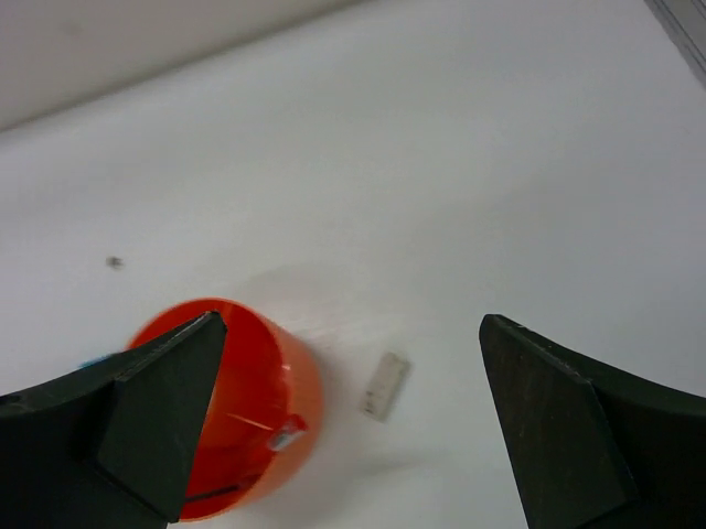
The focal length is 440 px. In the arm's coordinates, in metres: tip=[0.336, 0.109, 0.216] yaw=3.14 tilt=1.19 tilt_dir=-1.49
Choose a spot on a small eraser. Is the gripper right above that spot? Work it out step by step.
Small eraser: at (393, 368)
Where the gripper would land: (415, 374)
Offset right in the picture ~ -0.018 m
Offset up in the picture ~ 0.005 m
Picture right, in the arm's axes = (cos(yaw), sin(yaw)) = (cos(3.14), sin(3.14)) = (-1.000, 0.002)
Picture up, in the arm's axes = (-sin(yaw), cos(yaw)) = (-0.002, -1.000)
Move = offset right * picture right + offset up * picture up = -0.018 * (-1.000, 0.002) + 0.005 * (-0.002, -1.000) = (0.018, -0.005) m
New position = tip + move = (0.336, 0.109) + (0.018, -0.005) = (0.354, 0.104) m
Length of the move = sqrt(0.018**2 + (-0.005)**2) = 0.019 m
Lined up (within 0.02 m)? 0.019 < 0.02, so yes
